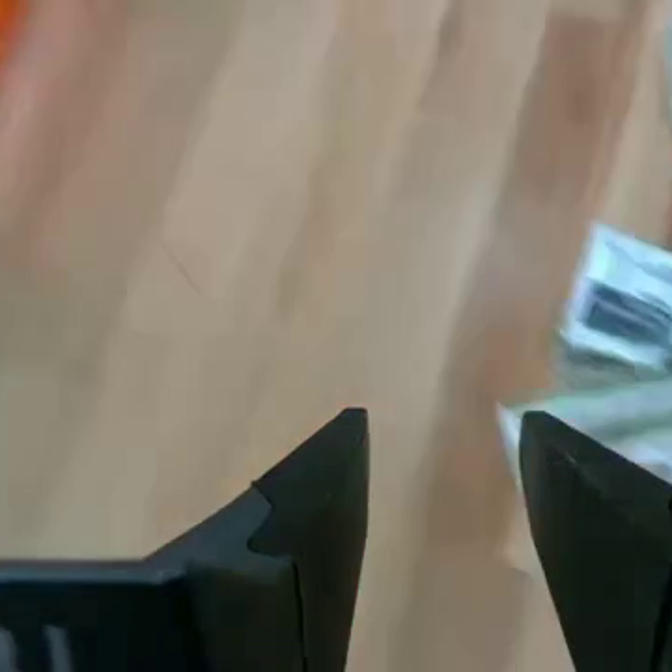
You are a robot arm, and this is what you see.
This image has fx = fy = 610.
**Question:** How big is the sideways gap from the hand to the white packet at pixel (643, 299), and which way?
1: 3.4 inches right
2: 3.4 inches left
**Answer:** 1

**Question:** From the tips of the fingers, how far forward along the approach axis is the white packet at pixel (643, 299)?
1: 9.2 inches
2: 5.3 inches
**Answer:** 2

